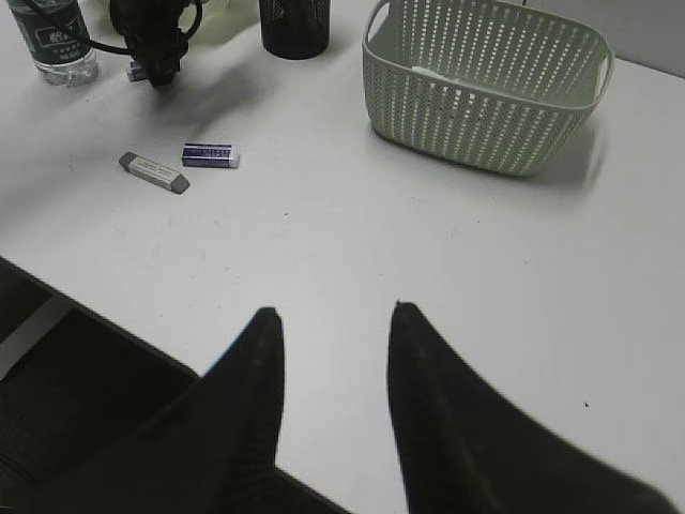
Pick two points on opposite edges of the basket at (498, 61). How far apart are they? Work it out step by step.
Actual span ≈ 19.0 cm
Edge pixels: (363, 52), (592, 110)
Span in the image = √((592 - 363)² + (110 - 52)²) = 236 px
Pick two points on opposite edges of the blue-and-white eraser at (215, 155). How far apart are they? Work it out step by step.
Actual span ≈ 5.0 cm
Edge pixels: (182, 154), (239, 157)
Span in the image = √((239 - 182)² + (157 - 154)²) = 57 px
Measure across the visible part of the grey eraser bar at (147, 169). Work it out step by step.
Actual span ≈ 6.7 cm
Edge pixels: (120, 157), (187, 187)
Span in the image = √((187 - 120)² + (187 - 157)²) = 73 px
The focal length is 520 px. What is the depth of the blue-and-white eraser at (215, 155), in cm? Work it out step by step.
Distance from the camera = focal length × actual span / span in the image = 520 × 5.0 / 57 = 45.6 cm
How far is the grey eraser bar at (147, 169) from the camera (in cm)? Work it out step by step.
Distance from the camera = focal length × actual span / span in the image = 520 × 6.7 / 73 = 47.7 cm
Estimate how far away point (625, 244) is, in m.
0.440
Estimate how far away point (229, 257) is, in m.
0.415
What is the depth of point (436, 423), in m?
0.078
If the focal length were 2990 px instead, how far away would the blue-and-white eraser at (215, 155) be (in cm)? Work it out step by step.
Distance from the camera = focal length × actual span / span in the image = 2990 × 5.0 / 57 = 262.3 cm
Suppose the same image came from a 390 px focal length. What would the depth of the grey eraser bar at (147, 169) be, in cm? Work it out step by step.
Distance from the camera = focal length × actual span / span in the image = 390 × 6.7 / 73 = 35.8 cm
